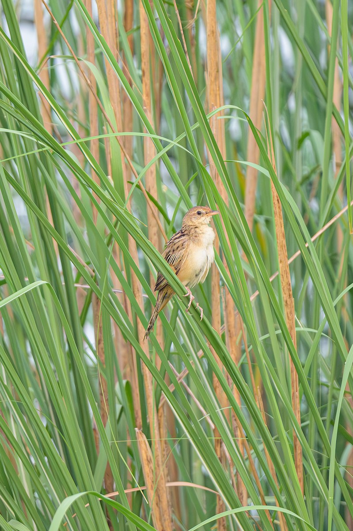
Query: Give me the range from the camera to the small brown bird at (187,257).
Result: about 41.7 cm
